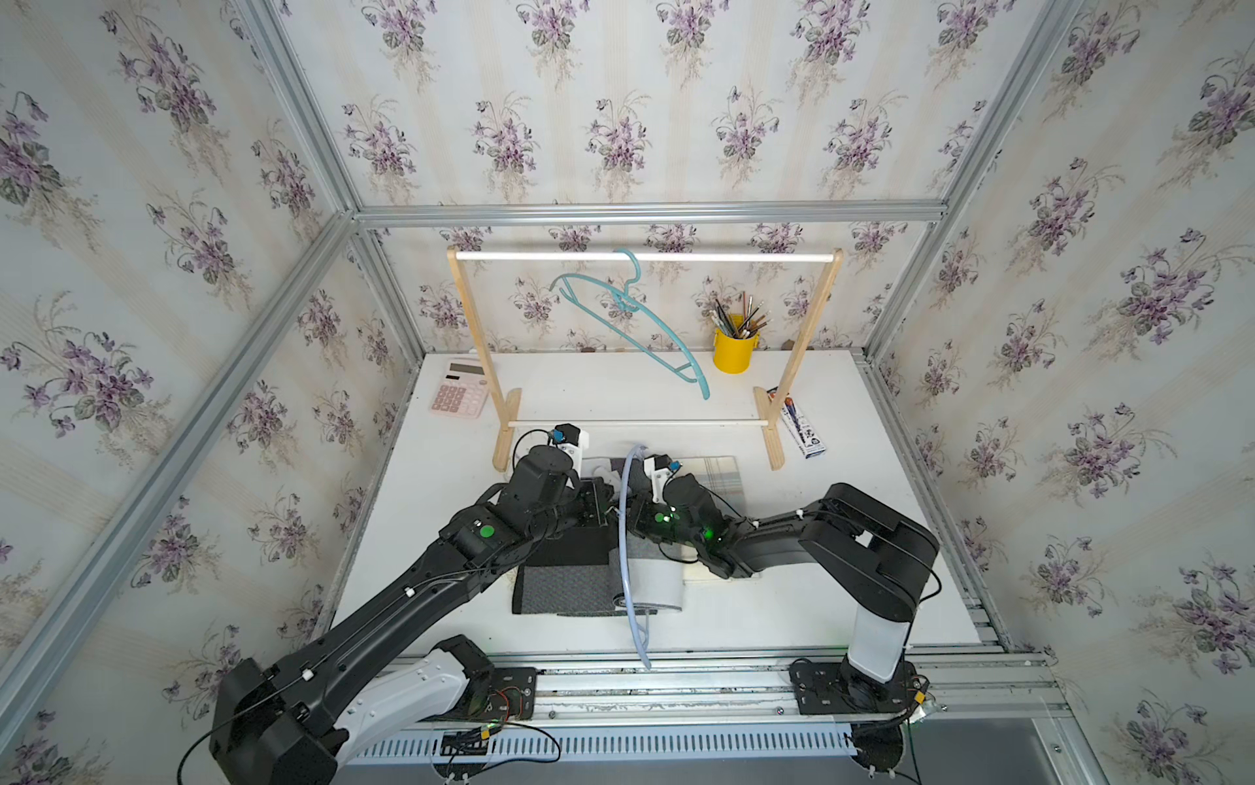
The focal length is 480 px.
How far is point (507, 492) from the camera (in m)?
0.571
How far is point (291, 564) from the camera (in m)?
0.812
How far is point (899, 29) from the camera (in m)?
0.763
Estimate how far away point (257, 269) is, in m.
0.743
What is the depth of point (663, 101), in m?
0.842
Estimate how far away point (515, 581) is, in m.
0.842
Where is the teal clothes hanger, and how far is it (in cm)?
(679, 371), 81.9 cm
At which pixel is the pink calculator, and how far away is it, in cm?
(461, 389), 112.9 cm
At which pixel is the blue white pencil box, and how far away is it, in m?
(810, 443), 1.045 m
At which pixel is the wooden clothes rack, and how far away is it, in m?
(768, 409), 1.104 m
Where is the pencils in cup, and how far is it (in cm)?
(752, 320), 114.1 cm
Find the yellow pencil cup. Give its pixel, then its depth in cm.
(733, 355), 116.7 cm
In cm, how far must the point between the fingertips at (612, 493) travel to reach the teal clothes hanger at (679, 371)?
23.4
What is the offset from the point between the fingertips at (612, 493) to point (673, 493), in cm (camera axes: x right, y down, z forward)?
9.4, -0.9, -4.3
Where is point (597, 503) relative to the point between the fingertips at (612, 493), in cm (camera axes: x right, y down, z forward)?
-1.6, -0.9, -10.8
